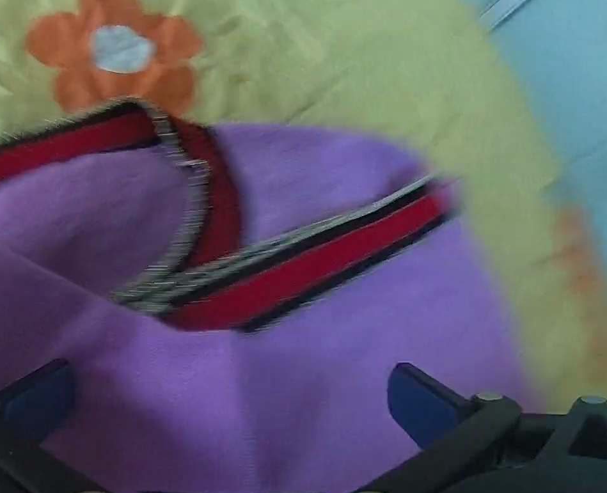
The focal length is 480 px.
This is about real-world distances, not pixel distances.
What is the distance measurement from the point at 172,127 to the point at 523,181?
0.33 meters

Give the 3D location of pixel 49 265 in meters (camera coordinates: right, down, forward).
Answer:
(-0.089, 0.006, 0.152)

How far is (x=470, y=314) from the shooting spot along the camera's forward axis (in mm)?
271

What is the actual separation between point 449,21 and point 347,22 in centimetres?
19.1

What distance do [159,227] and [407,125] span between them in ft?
0.69

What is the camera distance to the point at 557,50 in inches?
26.98

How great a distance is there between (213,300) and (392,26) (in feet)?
1.03

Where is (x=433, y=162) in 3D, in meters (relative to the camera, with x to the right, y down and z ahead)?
(0.093, -0.059, 0.329)

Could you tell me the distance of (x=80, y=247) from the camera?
0.529 feet

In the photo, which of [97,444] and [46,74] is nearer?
[97,444]

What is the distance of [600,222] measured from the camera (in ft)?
2.28

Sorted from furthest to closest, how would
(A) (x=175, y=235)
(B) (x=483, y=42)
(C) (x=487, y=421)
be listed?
(B) (x=483, y=42)
(A) (x=175, y=235)
(C) (x=487, y=421)

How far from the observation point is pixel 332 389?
0.664 ft

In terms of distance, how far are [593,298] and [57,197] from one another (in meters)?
0.47

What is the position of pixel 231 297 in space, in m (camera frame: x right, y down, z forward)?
(-0.029, 0.021, 0.191)

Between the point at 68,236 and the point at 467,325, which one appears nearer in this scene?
the point at 68,236

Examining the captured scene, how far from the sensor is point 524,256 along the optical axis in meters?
0.36

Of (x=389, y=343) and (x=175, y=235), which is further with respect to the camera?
(x=389, y=343)

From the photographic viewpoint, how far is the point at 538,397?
0.30m

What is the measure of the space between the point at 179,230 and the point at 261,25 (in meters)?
0.17

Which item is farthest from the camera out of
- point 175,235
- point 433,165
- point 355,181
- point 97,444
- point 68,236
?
point 433,165

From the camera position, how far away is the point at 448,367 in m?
0.25

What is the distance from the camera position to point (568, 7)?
645mm
